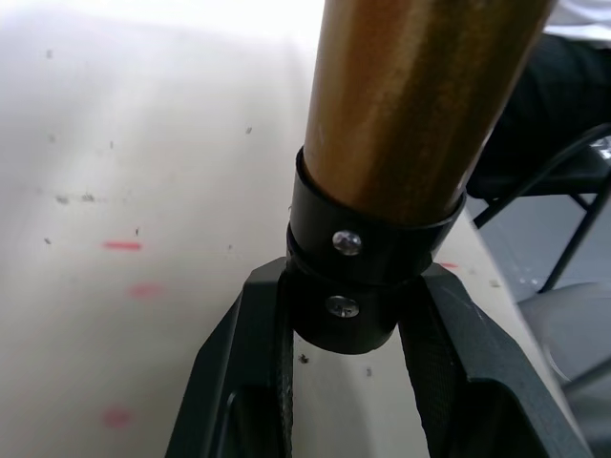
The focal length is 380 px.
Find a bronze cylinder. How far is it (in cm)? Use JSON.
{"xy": [414, 76], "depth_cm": 5.0}
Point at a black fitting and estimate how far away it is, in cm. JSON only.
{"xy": [366, 271], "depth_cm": 6.9}
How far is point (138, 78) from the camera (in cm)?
18.8
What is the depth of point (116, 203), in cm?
13.1
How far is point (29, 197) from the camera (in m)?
0.13
